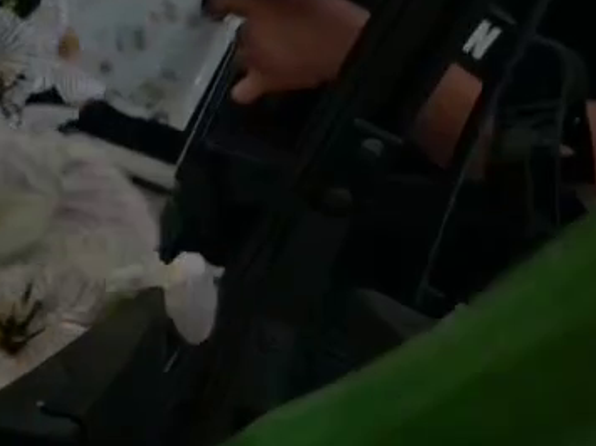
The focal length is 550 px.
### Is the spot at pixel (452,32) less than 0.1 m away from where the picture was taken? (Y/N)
N

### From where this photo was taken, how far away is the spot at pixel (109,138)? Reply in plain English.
The spot at pixel (109,138) sits about 2.2 m away.

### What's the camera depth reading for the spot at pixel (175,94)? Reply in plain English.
Looks like 2.1 m.

